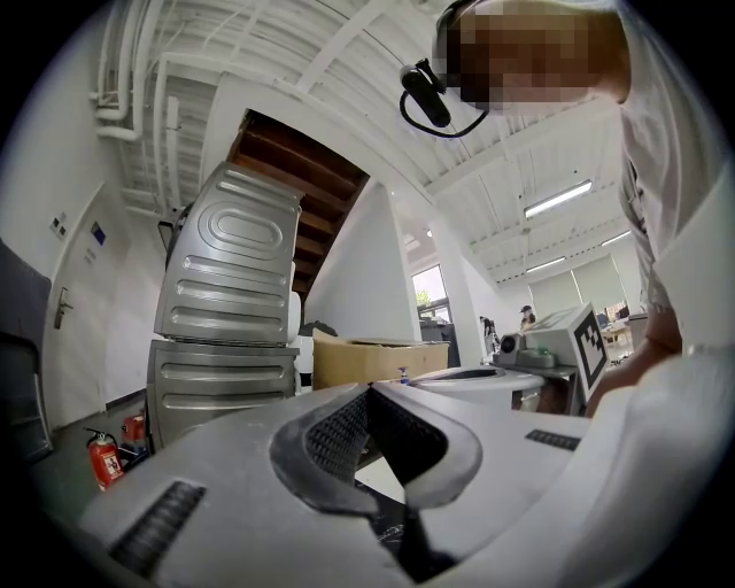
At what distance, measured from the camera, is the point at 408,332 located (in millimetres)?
1173

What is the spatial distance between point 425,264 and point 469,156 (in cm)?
485.2

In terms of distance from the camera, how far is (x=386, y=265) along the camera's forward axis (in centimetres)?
143.1

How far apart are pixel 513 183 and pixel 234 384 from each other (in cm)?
298.6

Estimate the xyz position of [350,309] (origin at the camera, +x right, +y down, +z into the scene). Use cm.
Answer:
(-16.9, 14.6, 166.8)

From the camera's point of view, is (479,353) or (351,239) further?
(351,239)

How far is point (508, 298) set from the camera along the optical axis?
17.126 feet

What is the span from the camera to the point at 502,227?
102.43 inches

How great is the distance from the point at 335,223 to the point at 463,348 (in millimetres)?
1923

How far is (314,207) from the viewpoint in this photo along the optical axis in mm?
1641

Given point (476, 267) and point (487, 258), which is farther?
point (487, 258)

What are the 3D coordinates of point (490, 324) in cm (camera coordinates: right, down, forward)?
(410.1, 100.5, 505.8)

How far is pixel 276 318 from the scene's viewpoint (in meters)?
0.621

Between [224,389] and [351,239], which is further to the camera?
[351,239]

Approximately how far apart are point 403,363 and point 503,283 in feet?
22.094

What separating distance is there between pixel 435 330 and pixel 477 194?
1954 millimetres

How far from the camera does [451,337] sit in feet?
5.962

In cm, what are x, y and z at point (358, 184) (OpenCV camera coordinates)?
(-9.8, -115.4, 163.2)

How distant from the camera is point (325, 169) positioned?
138.3 centimetres

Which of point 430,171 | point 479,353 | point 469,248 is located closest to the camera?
point 479,353

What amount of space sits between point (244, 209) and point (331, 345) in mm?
733

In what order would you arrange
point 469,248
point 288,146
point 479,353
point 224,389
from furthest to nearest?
1. point 469,248
2. point 479,353
3. point 288,146
4. point 224,389

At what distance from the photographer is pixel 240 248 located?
0.584 m
